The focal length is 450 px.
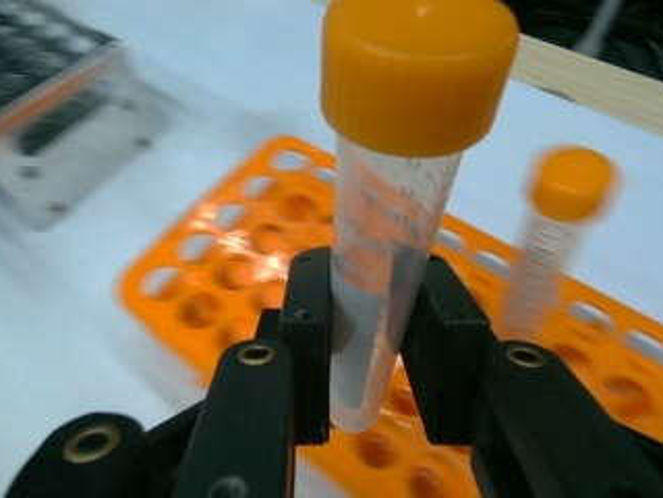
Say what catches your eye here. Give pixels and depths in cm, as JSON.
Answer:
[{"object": "tube", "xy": [388, 270], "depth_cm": 7.1}, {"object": "orange rack", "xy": [222, 258], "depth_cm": 20.3}]

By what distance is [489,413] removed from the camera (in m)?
0.069

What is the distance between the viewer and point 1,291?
249 millimetres

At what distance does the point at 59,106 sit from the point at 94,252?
83 millimetres

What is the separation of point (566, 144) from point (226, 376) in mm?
312

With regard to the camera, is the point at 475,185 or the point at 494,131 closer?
the point at 475,185

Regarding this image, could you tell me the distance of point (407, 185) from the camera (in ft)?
0.189

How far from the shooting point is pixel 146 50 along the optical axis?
1.225 feet

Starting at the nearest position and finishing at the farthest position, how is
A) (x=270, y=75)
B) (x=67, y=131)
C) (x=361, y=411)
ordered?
(x=361, y=411) → (x=67, y=131) → (x=270, y=75)

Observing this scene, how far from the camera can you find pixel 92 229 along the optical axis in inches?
10.72

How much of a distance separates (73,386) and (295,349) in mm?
197

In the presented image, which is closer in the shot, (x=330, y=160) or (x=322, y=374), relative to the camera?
(x=322, y=374)

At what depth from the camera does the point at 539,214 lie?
126mm

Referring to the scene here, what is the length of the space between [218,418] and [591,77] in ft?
1.419

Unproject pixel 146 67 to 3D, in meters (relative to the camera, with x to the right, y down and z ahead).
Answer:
(-0.151, -0.148, 0.360)

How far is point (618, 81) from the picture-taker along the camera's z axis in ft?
1.240

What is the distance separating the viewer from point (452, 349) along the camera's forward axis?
0.241 feet

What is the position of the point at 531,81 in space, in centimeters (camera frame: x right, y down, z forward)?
(16.6, -13.9, 37.8)
